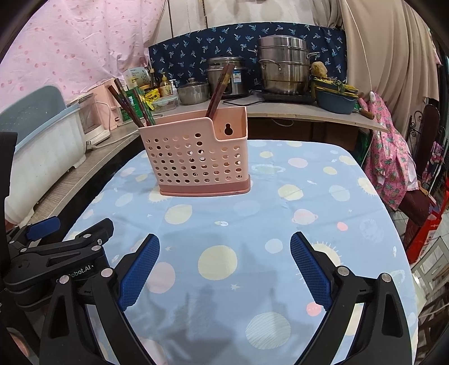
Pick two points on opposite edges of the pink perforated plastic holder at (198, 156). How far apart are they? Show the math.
Real span ≈ 15.9 cm
Opposite edges: (191, 111), (200, 196)
Span in the image = √((200 - 191)² + (196 - 111)²) = 85 px
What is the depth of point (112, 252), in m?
0.236
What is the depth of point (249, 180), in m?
0.322
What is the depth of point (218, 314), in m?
0.160
